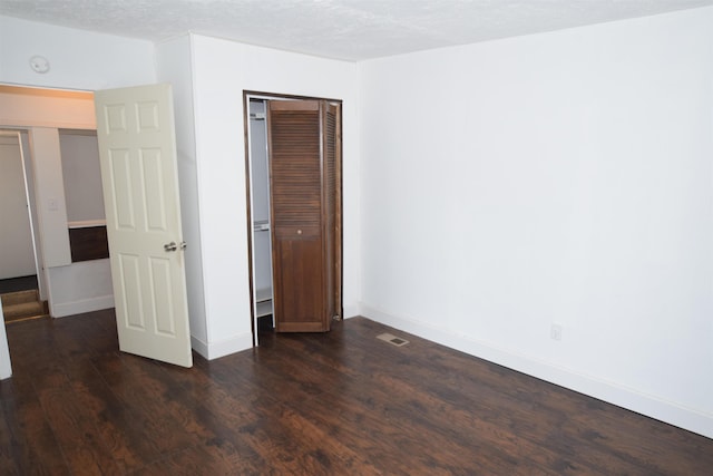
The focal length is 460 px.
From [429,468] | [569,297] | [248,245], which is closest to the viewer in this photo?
[429,468]

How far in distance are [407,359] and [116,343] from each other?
2.51 meters

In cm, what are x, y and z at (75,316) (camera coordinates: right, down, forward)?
(-290, 81, 470)

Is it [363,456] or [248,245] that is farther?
[248,245]

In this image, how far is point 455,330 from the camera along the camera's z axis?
3.78m

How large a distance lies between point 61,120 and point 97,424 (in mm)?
3200

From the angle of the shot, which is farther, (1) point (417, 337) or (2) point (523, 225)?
(1) point (417, 337)

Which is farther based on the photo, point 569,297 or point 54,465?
point 569,297

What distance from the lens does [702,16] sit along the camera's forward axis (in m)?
2.39

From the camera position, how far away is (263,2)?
2.50 m

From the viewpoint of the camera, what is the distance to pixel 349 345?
3.88 meters

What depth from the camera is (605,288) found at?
2883 millimetres

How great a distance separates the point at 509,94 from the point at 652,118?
920mm

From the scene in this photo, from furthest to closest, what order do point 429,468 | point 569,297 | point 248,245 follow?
1. point 248,245
2. point 569,297
3. point 429,468

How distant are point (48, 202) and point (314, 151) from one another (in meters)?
2.77

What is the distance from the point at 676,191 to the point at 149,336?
372 centimetres

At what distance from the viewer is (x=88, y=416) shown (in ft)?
9.23

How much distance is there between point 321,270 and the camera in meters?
4.07

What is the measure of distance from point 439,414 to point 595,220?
1.56 metres

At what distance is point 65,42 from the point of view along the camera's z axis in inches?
126

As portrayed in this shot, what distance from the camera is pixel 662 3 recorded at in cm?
234

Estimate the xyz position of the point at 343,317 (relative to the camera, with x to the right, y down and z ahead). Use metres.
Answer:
(-0.13, 0.78, 4.50)

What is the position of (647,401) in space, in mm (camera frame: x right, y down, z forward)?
(1769, 994, 2766)
